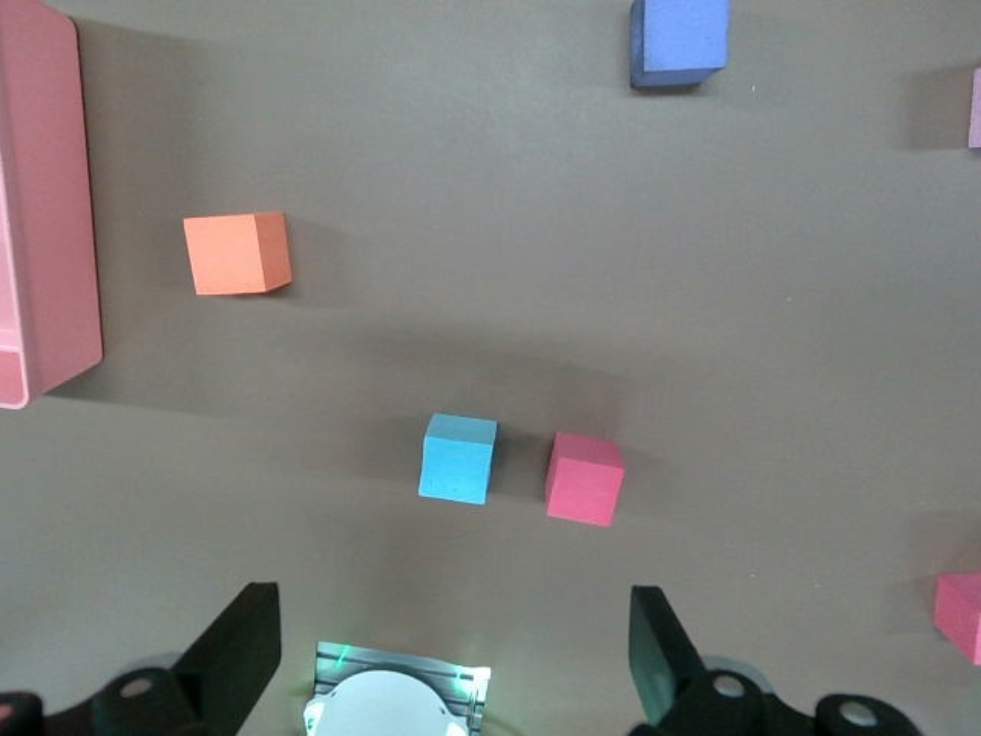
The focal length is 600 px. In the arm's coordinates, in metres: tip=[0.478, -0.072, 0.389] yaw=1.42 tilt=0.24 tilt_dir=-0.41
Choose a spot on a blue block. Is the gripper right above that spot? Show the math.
Blue block: pixel (679, 45)
Spot straight below the gripper: (510, 305)
Error right in the image ~ 0.124 m
Error up in the image ~ 0.200 m
Image right, in the arm's axes = (cos(yaw), sin(yaw)) = (cos(1.42), sin(1.42)) = (0.150, 0.989)
Image up, in the arm's axes = (-sin(yaw), cos(yaw)) = (-0.989, 0.150)
Move = error right * image right + error up * image up = 0.124 * (0.150, 0.989) + 0.200 * (-0.989, 0.150) = (-0.179, 0.153) m
Target = tip + move = (0.478, -0.072) + (-0.179, 0.153) = (0.299, 0.081) m
Distance to move = sqrt((-0.179)**2 + 0.153**2) = 0.235 m
Lined up (within 0.02 m)? 0.235 >= 0.02, so no
